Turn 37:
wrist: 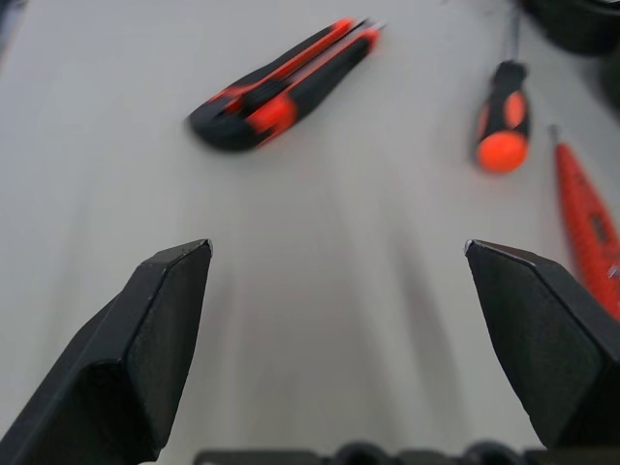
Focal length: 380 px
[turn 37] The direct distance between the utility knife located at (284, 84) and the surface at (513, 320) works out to 6 inches.
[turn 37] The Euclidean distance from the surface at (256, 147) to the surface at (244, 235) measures 2 inches.
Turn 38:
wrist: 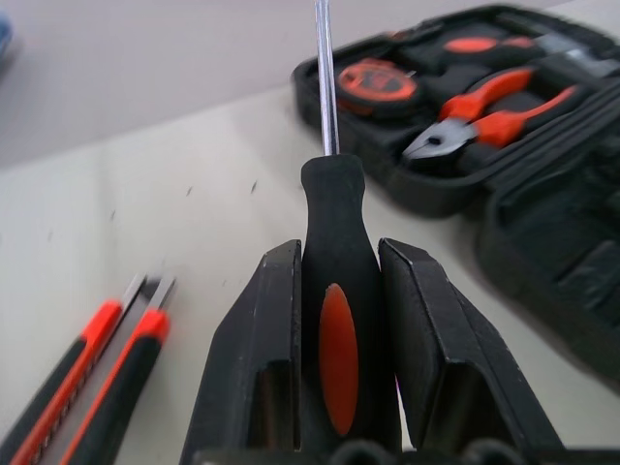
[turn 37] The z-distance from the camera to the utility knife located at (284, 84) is 8 inches.
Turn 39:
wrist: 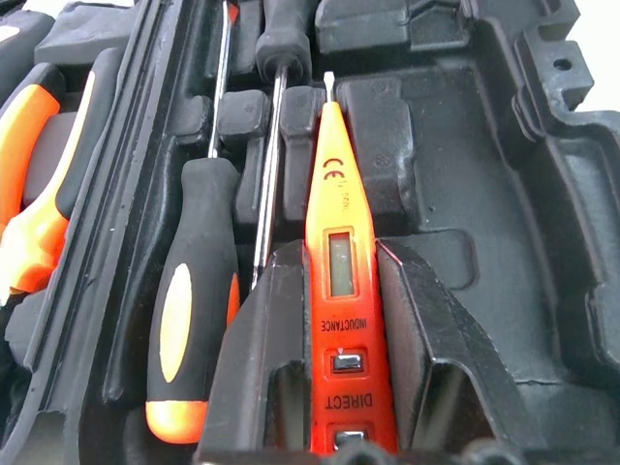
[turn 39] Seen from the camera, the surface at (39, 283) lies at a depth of 5 inches.
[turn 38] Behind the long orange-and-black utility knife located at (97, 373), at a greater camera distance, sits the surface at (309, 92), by 3 inches.
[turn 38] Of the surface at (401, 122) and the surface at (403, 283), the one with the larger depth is the surface at (401, 122).
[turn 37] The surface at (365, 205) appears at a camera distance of 7 inches.
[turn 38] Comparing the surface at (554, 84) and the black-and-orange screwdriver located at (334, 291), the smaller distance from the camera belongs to the black-and-orange screwdriver located at (334, 291).
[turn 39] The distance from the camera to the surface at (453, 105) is 5 inches.
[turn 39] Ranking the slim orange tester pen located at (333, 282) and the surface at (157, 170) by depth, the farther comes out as the surface at (157, 170).
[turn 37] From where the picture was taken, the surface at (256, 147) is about 8 inches away.
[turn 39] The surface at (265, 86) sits 6 inches from the camera.
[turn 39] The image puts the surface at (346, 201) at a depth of 4 inches.
